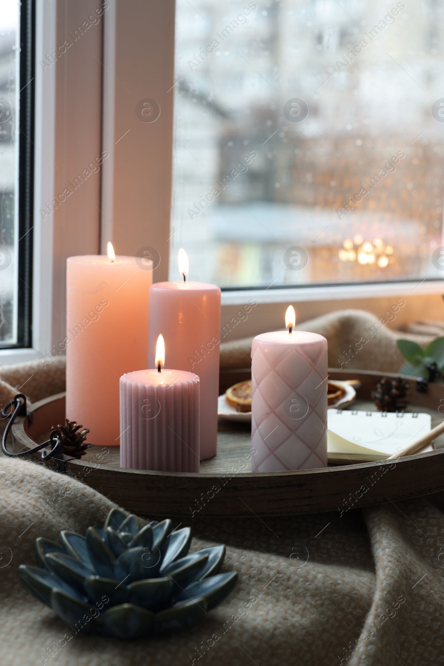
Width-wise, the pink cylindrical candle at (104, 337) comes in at 74mm.
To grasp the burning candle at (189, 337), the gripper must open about 65mm.
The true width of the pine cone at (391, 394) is 40mm.
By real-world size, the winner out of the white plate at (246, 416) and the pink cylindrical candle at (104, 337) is the pink cylindrical candle.
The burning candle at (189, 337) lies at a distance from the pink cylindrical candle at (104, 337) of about 87mm.
